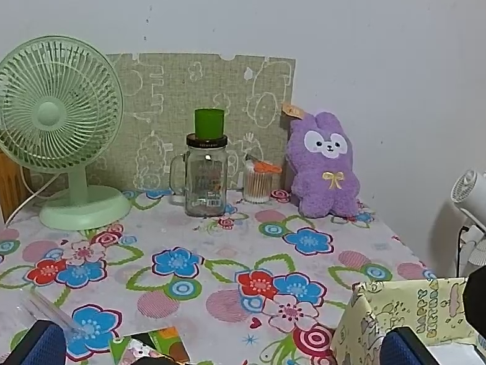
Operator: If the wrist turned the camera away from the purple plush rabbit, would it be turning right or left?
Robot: Left.
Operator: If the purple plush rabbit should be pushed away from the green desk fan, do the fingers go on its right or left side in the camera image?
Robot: Left.
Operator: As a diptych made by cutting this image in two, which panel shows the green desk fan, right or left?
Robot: Left.
